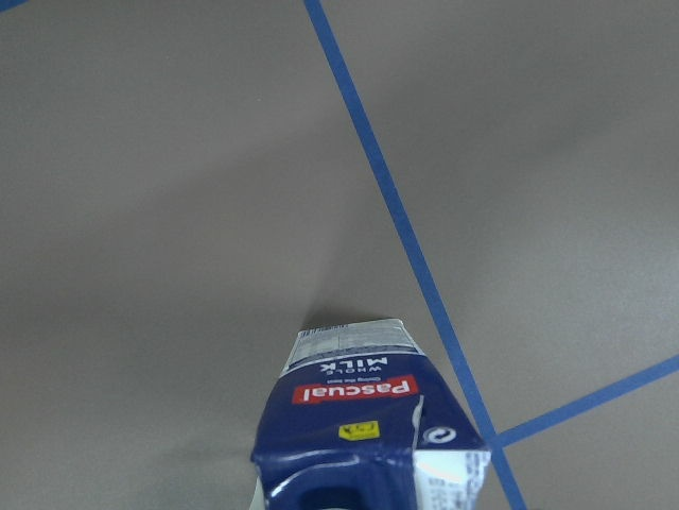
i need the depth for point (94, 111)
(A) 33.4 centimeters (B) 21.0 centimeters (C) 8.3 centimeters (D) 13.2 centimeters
(A)

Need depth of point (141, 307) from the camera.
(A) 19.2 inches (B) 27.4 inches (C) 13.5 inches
(C)

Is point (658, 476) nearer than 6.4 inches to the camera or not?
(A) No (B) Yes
(A)

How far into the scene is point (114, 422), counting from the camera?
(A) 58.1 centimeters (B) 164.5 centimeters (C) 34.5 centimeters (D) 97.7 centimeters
(C)

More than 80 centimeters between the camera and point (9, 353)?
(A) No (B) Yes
(A)

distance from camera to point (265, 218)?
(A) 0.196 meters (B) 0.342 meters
(B)

